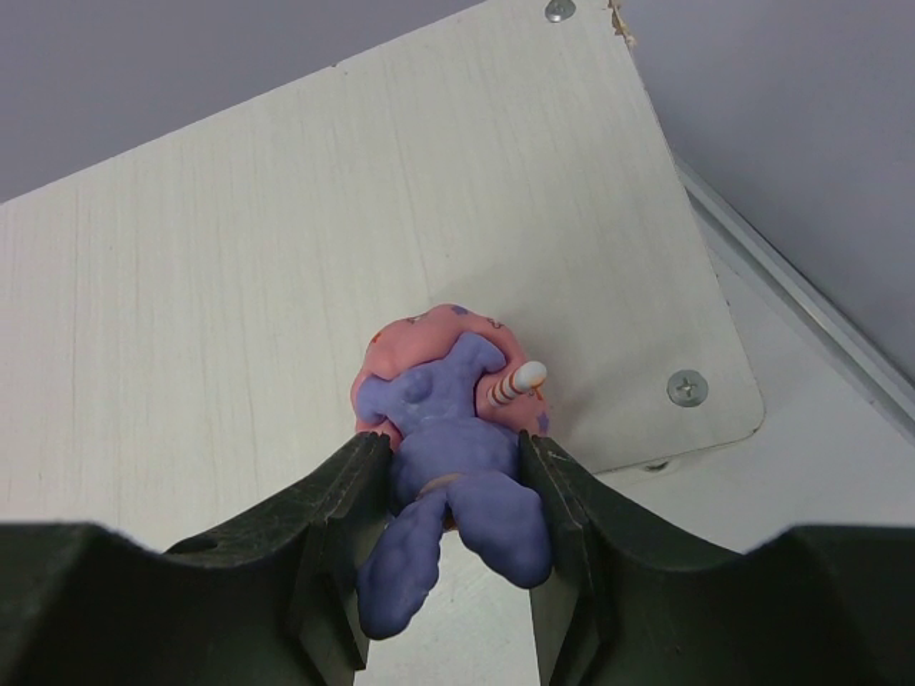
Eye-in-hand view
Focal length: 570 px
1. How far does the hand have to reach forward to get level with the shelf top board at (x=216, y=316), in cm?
7 centimeters
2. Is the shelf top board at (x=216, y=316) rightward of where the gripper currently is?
no
